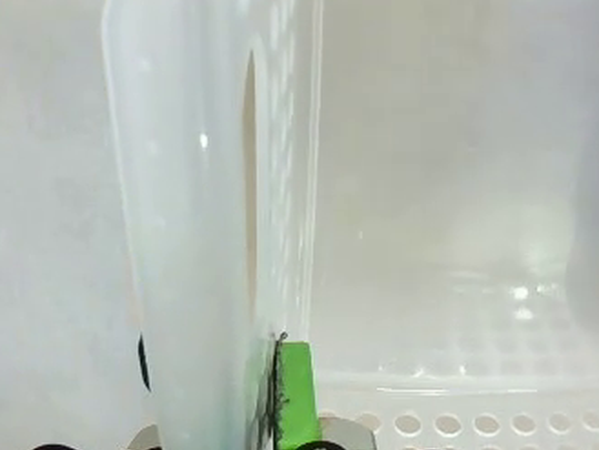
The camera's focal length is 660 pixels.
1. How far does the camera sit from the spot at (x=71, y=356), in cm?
181.7 centimetres or so.
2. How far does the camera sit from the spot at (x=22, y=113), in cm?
137.5 centimetres or so.
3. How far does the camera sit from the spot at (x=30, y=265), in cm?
164.7 centimetres or so.
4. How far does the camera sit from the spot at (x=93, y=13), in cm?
119.8 centimetres or so.
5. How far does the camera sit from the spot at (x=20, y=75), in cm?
131.6 centimetres or so.
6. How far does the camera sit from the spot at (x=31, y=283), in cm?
168.8 centimetres or so.
